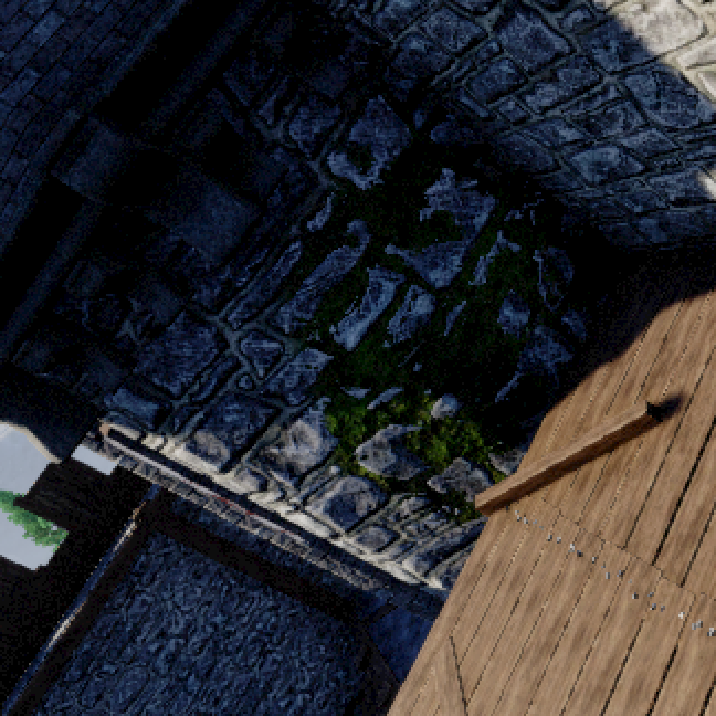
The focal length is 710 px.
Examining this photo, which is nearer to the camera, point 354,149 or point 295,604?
point 354,149

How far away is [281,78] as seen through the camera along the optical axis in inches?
225

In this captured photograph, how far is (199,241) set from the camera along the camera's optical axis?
5.46 m

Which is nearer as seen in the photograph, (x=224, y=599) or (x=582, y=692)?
(x=582, y=692)

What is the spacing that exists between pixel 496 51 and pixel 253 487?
199 inches

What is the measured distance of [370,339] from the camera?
249 inches

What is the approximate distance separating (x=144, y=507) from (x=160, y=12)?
12.1 meters

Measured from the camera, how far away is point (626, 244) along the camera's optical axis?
21.5 feet

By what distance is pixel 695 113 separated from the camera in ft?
13.3

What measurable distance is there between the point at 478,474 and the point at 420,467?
22.3 inches

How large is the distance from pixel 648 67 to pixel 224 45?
122 inches

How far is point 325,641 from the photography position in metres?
17.0

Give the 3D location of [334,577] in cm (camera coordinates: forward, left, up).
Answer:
(1693, 32, -457)

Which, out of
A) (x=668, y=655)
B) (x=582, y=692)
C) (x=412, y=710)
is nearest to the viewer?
(x=668, y=655)

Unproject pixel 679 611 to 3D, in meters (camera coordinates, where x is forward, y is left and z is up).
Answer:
(4.26, -1.92, -1.46)

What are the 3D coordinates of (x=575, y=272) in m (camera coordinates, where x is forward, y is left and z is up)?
(6.63, -2.13, 0.84)

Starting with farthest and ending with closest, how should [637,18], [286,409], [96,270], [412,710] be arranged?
[286,409] > [412,710] > [96,270] > [637,18]

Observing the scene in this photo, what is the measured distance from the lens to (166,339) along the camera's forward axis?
6.67 meters

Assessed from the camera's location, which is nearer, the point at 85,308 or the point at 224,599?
the point at 85,308

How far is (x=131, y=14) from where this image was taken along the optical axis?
194 inches

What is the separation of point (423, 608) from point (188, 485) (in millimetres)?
3731

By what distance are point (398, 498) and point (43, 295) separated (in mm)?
3804

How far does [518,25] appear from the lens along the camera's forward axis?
431cm
